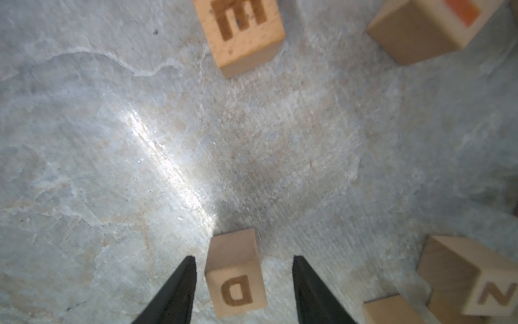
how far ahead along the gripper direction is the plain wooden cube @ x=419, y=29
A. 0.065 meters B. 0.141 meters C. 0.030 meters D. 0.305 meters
C
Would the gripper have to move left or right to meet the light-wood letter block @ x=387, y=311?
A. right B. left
A
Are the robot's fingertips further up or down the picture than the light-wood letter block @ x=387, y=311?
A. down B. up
B
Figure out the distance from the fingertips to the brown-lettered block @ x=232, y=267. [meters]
0.010 meters
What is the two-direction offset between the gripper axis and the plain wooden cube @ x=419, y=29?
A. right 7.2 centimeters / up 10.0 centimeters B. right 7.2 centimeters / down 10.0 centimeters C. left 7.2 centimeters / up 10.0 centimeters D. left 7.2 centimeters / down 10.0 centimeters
A
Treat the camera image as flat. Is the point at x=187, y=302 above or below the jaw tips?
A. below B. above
A
